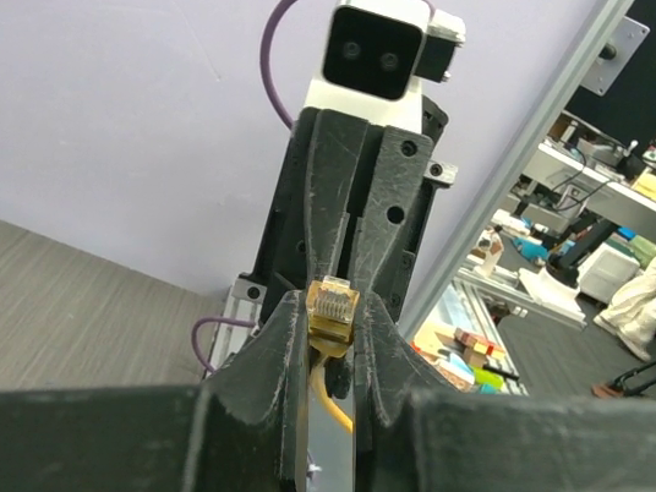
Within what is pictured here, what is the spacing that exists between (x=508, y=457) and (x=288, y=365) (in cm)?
7.3

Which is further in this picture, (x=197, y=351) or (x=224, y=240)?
(x=224, y=240)

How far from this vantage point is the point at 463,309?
46.83 inches

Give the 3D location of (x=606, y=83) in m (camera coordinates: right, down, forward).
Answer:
(0.452, -0.263, 0.842)

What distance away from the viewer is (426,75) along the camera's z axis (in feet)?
0.82

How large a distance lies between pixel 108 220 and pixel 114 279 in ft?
0.31

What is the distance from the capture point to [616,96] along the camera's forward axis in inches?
33.02

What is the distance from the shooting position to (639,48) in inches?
31.75

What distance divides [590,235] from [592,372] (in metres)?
2.43

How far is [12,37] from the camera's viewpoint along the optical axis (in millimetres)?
684

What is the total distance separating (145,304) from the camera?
74.8cm

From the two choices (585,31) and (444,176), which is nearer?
(444,176)

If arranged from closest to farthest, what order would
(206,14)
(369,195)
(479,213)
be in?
(369,195) < (206,14) < (479,213)

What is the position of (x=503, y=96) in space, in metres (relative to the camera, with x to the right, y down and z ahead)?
(0.246, -0.210, 0.733)

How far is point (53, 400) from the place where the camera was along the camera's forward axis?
0.03m

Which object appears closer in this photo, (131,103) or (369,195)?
(369,195)

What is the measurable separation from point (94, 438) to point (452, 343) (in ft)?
3.40

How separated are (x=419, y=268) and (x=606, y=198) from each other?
1.272ft

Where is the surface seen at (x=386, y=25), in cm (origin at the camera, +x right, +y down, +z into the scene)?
(2.5, -9.6, 22.7)

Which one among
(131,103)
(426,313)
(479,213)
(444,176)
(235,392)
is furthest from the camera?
(426,313)

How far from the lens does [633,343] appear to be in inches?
157.72

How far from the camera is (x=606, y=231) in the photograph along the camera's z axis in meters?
1.33
